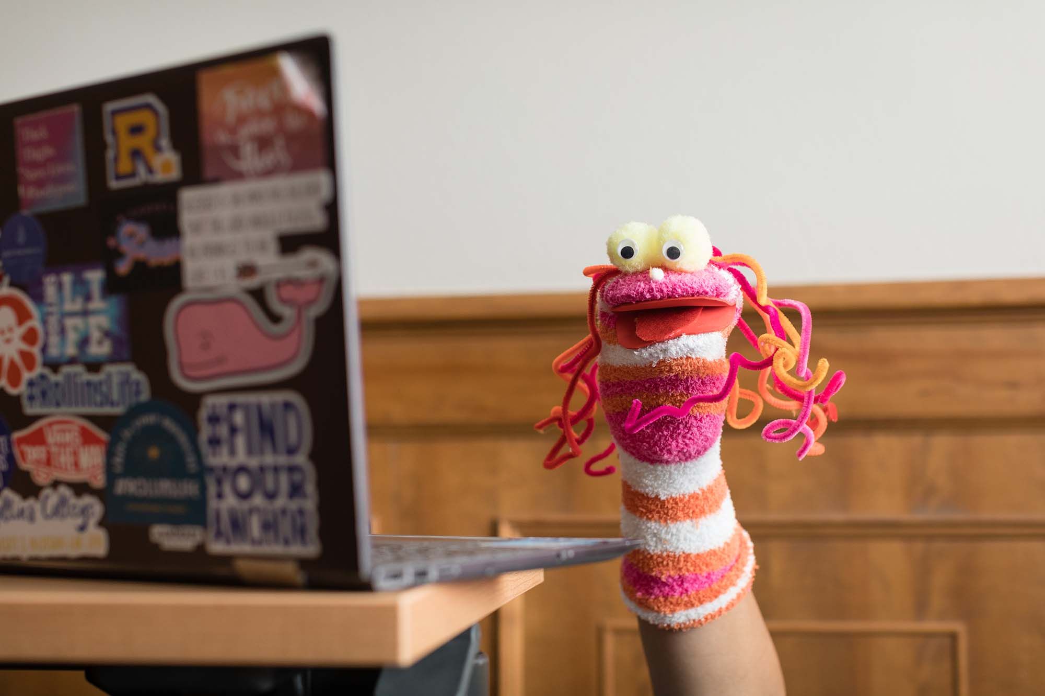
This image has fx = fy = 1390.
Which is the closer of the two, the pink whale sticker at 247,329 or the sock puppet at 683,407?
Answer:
Measured from the camera, the closer of the pink whale sticker at 247,329 and the sock puppet at 683,407 is the pink whale sticker.
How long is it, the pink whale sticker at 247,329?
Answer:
The real-world length of the pink whale sticker at 247,329 comes to approximately 7.9 centimetres.
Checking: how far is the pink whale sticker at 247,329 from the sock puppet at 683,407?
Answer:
The real-world distance between the pink whale sticker at 247,329 and the sock puppet at 683,407 is approximately 30.0 centimetres.
